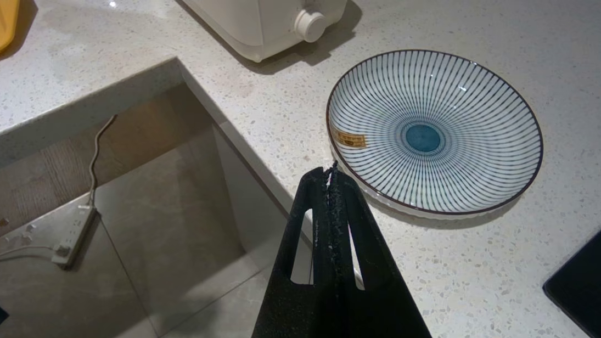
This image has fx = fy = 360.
Question: Could you estimate how far the plate seen at (x=433, y=132) is from the camera in inches?
Answer: I'd estimate 13.0 in.

Question: Hey, how wide's the plate seen at (x=433, y=132) in inches?
Answer: 7.2 in wide.

